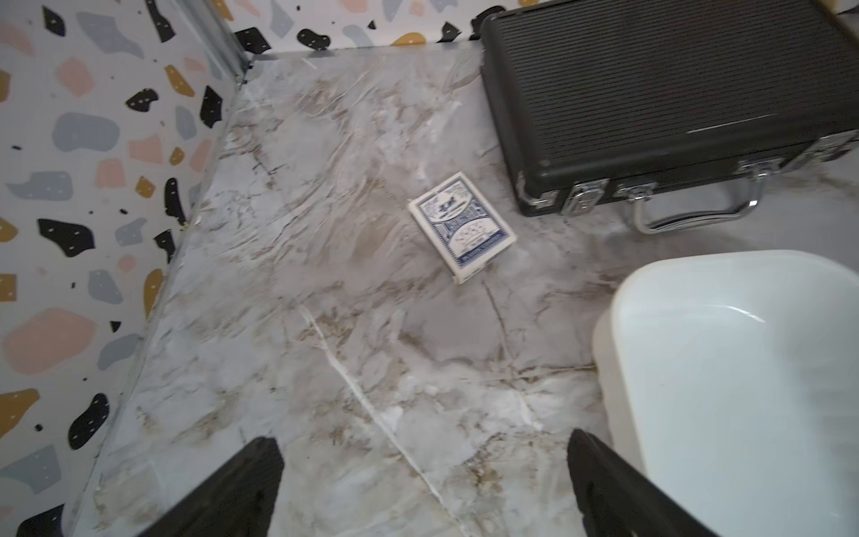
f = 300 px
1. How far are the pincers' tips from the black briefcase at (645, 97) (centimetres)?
32
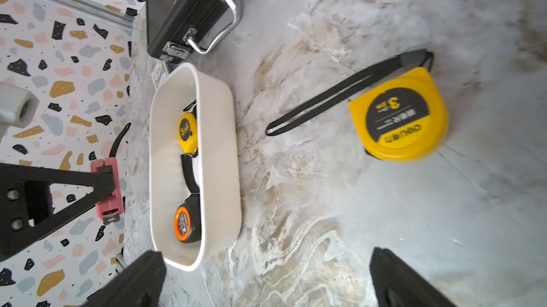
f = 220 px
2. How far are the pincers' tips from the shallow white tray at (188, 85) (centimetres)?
31
